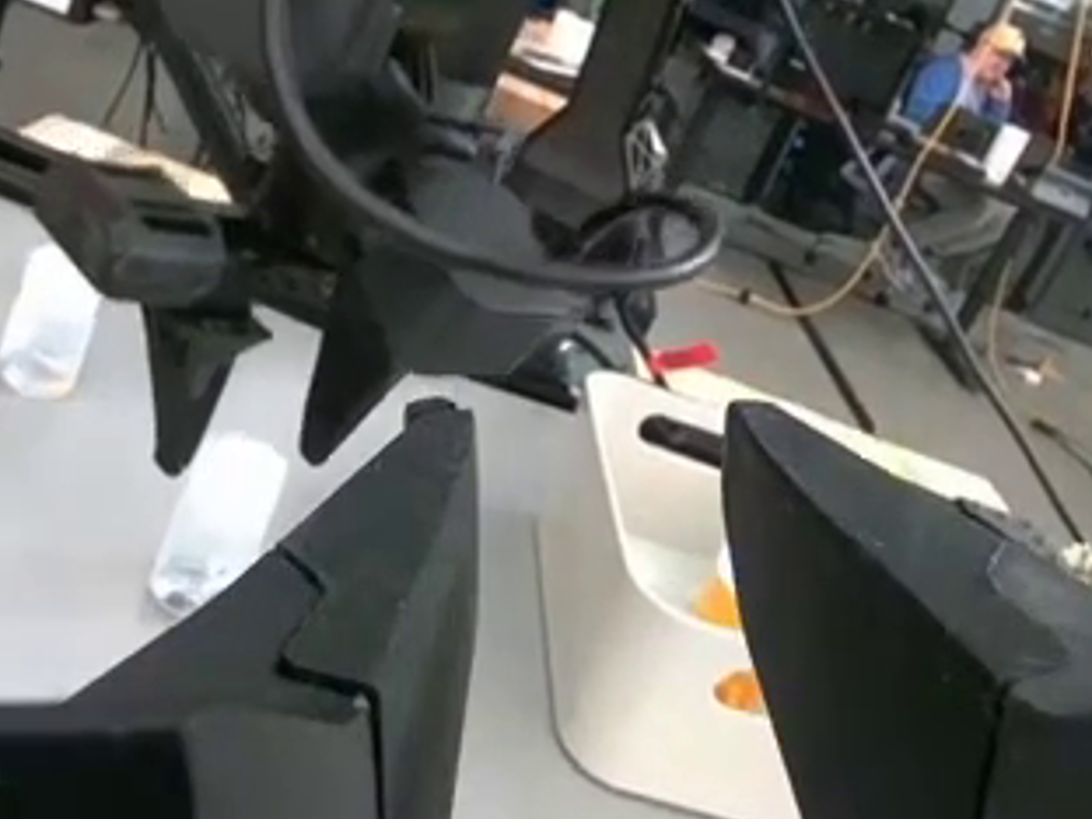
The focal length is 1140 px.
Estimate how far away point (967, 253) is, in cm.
453.4
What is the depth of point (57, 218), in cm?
31.1
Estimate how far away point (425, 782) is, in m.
0.075
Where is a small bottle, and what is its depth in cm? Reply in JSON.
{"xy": [54, 309], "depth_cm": 48.1}
